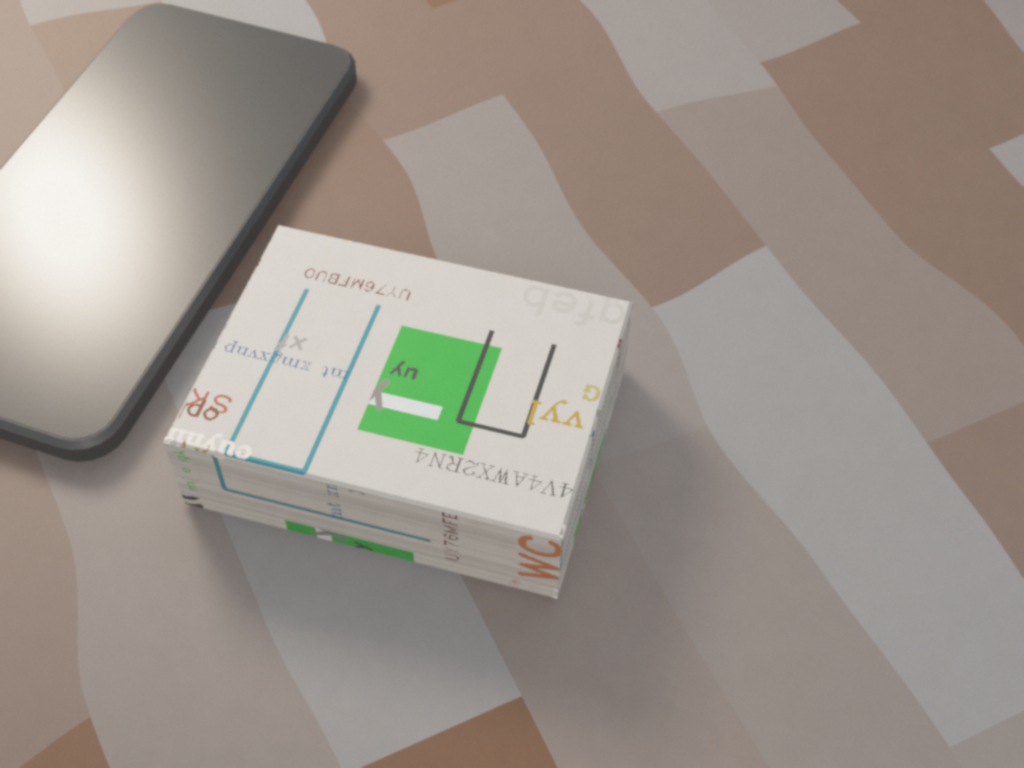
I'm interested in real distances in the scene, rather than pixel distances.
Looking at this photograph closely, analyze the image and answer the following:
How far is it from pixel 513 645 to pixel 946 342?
13.7 centimetres

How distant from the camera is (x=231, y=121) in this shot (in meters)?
0.371

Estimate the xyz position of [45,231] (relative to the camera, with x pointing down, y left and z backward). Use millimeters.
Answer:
(-39, 120, -345)

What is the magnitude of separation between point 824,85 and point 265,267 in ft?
0.590

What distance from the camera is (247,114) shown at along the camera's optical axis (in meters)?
0.372

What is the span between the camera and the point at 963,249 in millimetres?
355

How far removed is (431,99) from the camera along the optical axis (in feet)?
1.276

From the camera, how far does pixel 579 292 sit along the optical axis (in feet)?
1.019

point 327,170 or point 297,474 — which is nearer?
point 297,474

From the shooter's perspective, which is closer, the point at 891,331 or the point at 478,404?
the point at 478,404

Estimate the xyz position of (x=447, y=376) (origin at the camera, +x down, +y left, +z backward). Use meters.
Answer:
(-0.002, 0.014, -0.296)

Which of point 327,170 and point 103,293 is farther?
point 327,170

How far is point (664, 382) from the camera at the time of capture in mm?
328

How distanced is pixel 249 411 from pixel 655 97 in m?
0.167

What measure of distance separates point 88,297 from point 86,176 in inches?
1.70

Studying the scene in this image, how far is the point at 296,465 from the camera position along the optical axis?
28.1 centimetres

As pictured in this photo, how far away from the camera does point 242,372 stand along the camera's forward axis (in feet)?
0.971
